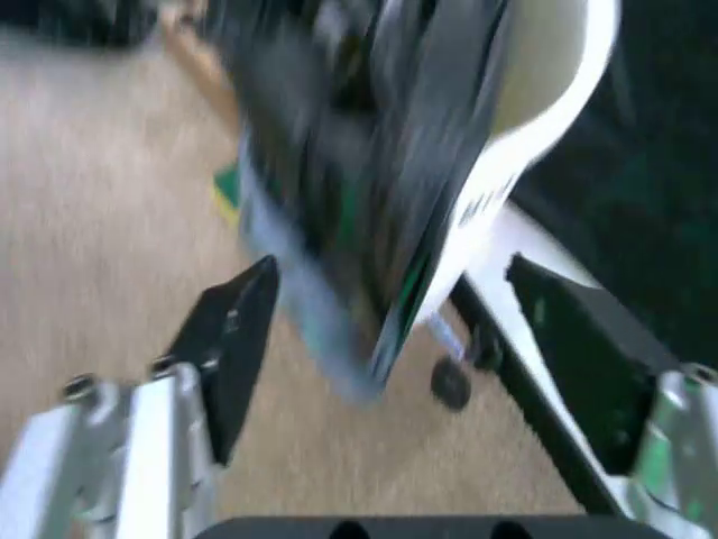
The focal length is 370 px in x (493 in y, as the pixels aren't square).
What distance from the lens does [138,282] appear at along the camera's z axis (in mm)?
475

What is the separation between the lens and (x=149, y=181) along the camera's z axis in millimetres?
560

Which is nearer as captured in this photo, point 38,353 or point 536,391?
point 38,353

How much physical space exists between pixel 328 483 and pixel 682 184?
0.433 metres

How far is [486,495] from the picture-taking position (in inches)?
19.25

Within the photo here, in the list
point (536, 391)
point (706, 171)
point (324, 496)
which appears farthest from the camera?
point (536, 391)

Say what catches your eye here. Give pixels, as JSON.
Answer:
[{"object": "bin", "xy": [539, 79]}, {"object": "bag", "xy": [349, 168]}]

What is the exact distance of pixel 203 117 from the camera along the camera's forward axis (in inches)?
26.07

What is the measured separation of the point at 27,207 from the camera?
1.554 feet

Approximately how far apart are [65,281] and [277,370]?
272mm

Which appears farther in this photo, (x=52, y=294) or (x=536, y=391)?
(x=536, y=391)

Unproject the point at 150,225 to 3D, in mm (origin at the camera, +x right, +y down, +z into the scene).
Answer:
(-293, -50, 524)

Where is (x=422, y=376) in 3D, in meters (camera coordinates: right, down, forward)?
(0.102, 0.118, 0.545)

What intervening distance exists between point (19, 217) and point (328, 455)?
1.493ft

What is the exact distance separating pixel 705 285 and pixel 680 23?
0.182 meters

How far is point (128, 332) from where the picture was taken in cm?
44.0

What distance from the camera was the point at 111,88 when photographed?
619mm

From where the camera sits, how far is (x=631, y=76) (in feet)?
1.130
